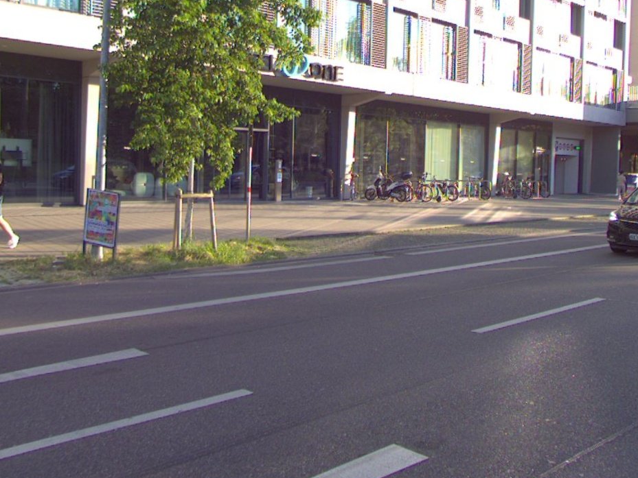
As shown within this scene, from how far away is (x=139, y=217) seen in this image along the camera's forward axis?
55.9 feet

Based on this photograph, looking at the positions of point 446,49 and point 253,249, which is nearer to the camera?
point 253,249

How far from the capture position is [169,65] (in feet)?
34.6

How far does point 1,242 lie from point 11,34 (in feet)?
20.1

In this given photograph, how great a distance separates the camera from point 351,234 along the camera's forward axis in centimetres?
1655

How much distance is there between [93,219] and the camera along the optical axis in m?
11.0

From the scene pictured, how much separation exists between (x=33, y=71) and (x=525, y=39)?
78.7 ft

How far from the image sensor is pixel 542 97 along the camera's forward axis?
114ft

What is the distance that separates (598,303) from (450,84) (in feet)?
71.2

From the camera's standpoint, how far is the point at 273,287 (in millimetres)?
9525

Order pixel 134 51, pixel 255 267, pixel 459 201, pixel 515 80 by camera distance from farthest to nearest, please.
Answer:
pixel 515 80, pixel 459 201, pixel 255 267, pixel 134 51

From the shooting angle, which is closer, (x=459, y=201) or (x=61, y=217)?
(x=61, y=217)

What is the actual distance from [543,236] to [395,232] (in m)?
4.01

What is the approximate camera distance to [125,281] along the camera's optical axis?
9.87 meters

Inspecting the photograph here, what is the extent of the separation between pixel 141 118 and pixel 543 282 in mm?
6716

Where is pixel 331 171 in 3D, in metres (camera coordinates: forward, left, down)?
(28.43, -0.48, -2.71)

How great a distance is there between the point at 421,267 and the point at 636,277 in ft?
10.7

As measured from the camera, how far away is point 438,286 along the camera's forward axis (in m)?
9.87

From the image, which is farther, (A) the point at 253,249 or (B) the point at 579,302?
(A) the point at 253,249

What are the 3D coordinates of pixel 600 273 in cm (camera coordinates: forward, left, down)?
(1142, -449, 51)

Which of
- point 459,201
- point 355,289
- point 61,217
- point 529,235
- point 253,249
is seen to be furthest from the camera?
point 459,201

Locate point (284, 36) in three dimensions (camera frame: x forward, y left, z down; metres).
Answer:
(10.82, 0.56, -3.17)

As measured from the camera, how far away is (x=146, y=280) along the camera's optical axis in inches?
391
